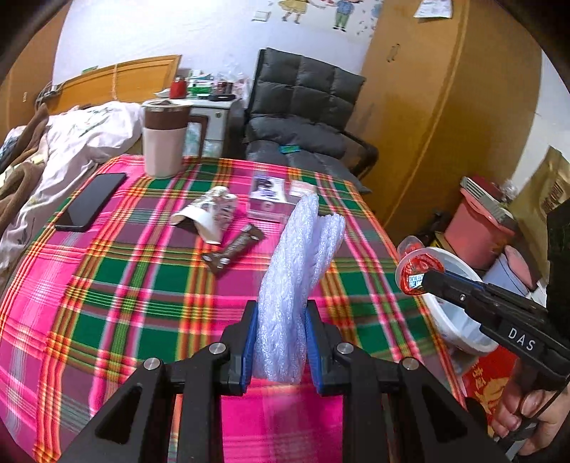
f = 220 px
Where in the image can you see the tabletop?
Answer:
column 118, row 296
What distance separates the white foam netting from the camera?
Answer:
about 10.5cm
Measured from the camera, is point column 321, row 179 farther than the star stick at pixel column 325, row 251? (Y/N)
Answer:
can't see any star stick
